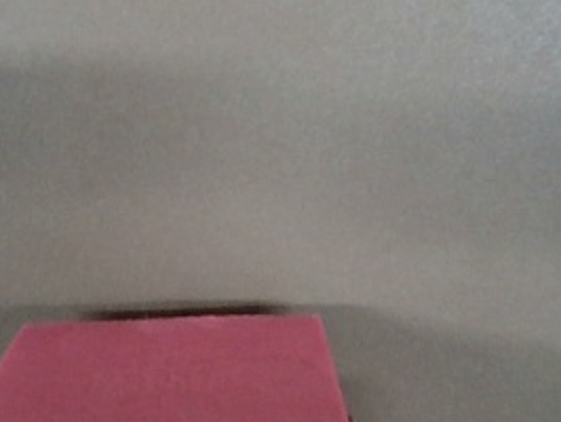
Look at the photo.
Compute the norm of the vector from the surface at 117,334 to the surface at 180,140. [cm] Roughly is fine.
=> About 4cm.
What's the distance from my viewpoint to the surface at 479,186? [cm] Roughly is fine.
=> About 18cm.
Camera distance of the surface at 471,17? [cm] Roughly is fine.
=> About 17cm.
